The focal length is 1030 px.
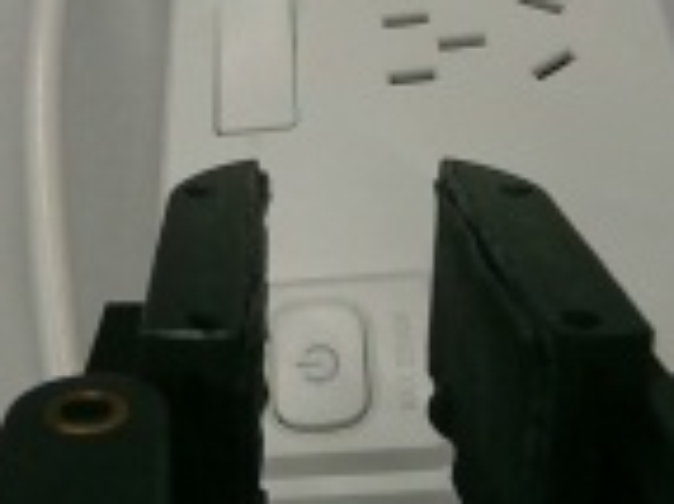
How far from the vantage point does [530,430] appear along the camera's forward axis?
3.03 inches

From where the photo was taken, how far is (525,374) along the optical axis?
0.08m

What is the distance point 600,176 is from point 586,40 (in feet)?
0.09

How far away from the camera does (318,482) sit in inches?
5.52

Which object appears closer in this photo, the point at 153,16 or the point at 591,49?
the point at 591,49

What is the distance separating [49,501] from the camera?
6.1cm

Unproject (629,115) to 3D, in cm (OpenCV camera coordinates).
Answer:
(4.6, -2.2, 16.5)

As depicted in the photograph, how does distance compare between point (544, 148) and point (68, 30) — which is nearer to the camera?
point (544, 148)

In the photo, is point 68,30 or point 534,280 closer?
point 534,280

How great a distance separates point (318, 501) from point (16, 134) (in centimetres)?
10.8

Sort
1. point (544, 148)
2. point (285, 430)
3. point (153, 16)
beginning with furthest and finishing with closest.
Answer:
point (153, 16) > point (544, 148) > point (285, 430)

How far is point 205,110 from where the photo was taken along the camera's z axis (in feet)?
0.57

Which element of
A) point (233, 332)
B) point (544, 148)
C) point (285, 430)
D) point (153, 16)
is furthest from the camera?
point (153, 16)

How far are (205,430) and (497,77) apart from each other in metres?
0.11

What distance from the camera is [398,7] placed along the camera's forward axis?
180 mm

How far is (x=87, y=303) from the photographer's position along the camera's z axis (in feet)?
0.60

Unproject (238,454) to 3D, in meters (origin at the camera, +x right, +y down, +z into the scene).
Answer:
(-0.007, 0.015, 0.077)

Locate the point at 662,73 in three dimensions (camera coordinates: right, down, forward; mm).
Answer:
(52, -29, 168)

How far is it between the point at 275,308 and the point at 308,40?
0.05m

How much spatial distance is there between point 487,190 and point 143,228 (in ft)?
0.35

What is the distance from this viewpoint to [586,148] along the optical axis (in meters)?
0.16

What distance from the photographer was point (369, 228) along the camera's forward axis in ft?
0.52
